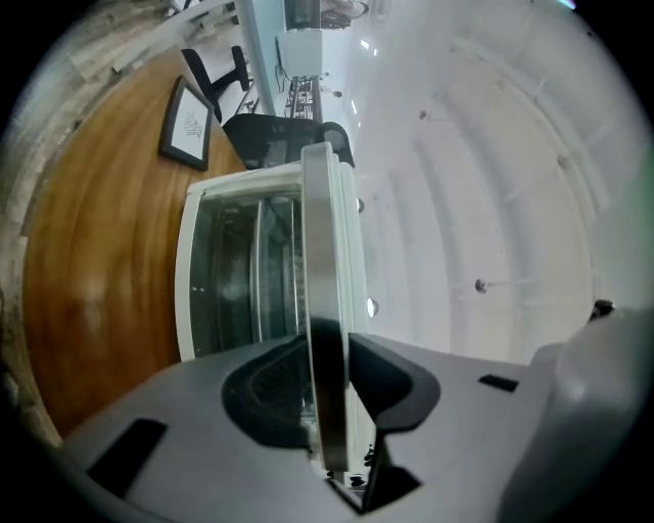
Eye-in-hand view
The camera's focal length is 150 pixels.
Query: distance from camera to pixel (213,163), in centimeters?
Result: 25.4cm
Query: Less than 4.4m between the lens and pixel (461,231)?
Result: yes
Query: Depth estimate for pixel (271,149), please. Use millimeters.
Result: 608mm
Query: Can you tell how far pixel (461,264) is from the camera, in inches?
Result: 92.0in
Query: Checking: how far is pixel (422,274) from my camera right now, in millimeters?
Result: 3405mm
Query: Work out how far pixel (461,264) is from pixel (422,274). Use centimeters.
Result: 111.6cm
